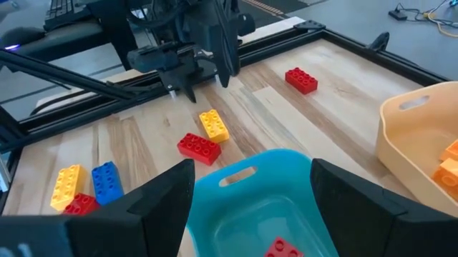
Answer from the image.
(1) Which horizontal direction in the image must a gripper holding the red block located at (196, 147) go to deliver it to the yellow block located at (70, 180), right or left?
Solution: left
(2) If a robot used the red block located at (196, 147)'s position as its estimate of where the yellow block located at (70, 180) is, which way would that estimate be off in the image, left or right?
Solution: right
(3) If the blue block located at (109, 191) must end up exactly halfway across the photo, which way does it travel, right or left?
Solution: right
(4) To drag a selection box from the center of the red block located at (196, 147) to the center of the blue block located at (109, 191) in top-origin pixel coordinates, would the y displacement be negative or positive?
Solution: positive
